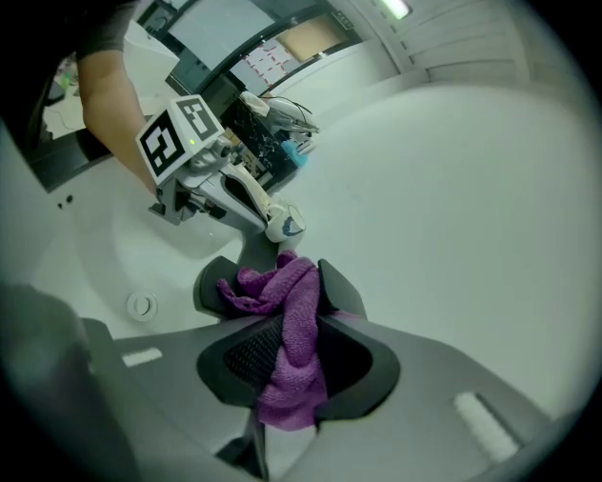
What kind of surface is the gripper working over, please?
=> It is working over a smooth, white, basin-like surface.
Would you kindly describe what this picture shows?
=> A wide-angle gripper camera view shows a purple cloth held between dark jaws above a white surface, with another gripper device and a person's arm nearby.
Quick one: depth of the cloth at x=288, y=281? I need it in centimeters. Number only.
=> 10.7
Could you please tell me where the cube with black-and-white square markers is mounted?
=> On top of the other gripper device
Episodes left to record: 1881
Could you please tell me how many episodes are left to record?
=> 1881 episodes
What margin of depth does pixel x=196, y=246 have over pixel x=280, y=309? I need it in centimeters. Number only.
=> 19.1
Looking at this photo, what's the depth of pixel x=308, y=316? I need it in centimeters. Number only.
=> 9.6
